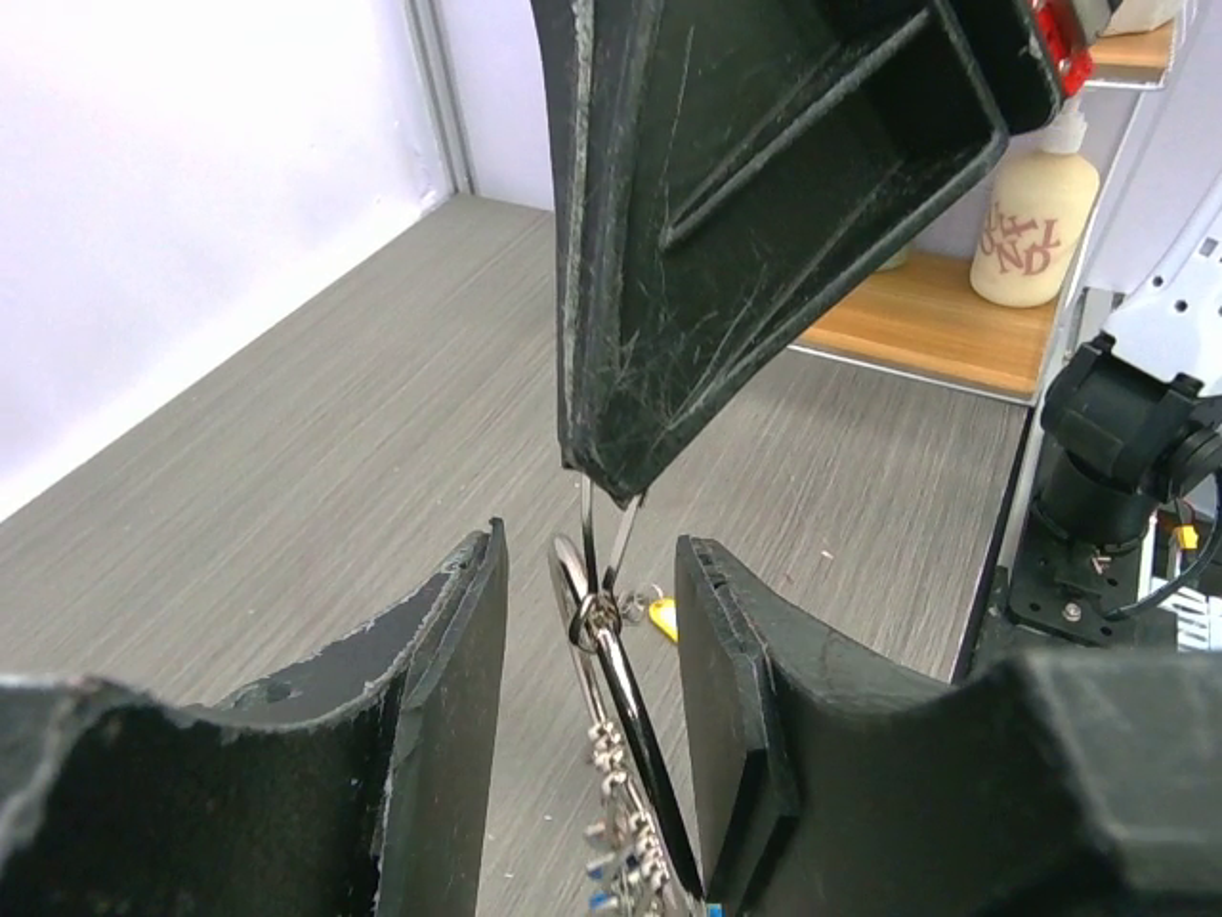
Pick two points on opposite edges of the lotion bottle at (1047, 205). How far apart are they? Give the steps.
Physical size: about 7.9 cm
Edges: (993, 187), (1087, 219)
Apparent size = sqrt((1087 - 993)^2 + (219 - 187)^2) = 99 px
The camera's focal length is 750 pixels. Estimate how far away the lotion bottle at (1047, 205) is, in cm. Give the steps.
Distance from the camera = focal length * physical size / apparent size = 750 * 7.9 / 99 = 59.8 cm
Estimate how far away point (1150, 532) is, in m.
0.504
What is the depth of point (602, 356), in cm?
10.3
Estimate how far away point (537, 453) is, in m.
0.611
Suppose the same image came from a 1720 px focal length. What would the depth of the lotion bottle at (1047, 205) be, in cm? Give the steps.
Distance from the camera = focal length * physical size / apparent size = 1720 * 7.9 / 99 = 137.3 cm
